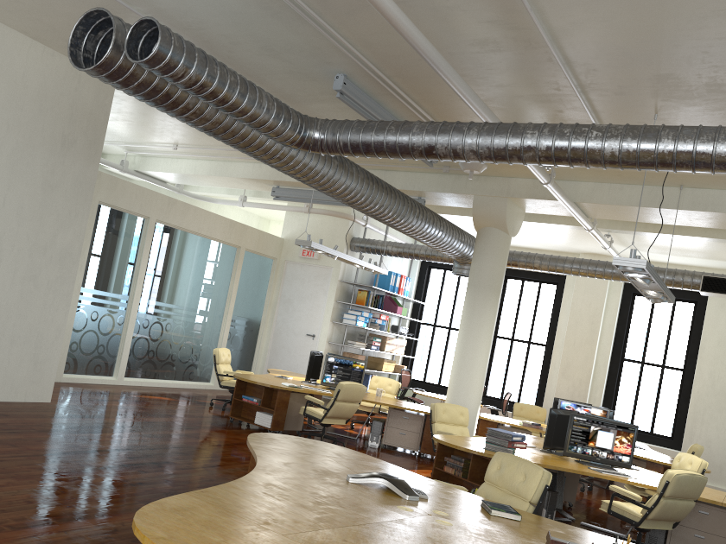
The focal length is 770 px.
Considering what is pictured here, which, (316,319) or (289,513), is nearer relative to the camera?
(289,513)

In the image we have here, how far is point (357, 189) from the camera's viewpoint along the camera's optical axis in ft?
31.9

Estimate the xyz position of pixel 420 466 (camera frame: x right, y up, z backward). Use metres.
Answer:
(0.81, -2.83, -11.42)

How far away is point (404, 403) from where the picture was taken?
508 inches

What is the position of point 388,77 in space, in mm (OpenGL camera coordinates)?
(251, 2064, -8322)

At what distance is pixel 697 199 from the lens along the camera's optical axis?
10935 mm

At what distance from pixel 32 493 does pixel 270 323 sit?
1158 cm

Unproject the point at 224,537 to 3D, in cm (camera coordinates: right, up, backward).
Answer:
(-58, -113, -320)

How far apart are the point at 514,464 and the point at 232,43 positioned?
4.94 meters

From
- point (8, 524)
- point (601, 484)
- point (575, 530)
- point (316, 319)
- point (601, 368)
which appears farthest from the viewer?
point (601, 368)

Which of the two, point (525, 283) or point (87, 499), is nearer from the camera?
point (87, 499)

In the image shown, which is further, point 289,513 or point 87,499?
point 87,499

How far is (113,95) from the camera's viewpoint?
395 inches

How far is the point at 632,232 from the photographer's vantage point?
13951 millimetres

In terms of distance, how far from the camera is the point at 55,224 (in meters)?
9.40

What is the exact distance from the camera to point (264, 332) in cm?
1706

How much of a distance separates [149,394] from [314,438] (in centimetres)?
302

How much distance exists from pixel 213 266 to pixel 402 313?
5084mm

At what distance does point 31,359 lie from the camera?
30.6 ft

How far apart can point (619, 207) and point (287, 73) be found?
5.33 m

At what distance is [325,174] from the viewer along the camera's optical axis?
8973mm

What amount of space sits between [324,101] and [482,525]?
20.1 ft

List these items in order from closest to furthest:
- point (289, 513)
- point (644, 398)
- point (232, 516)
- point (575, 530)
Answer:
point (232, 516), point (289, 513), point (575, 530), point (644, 398)
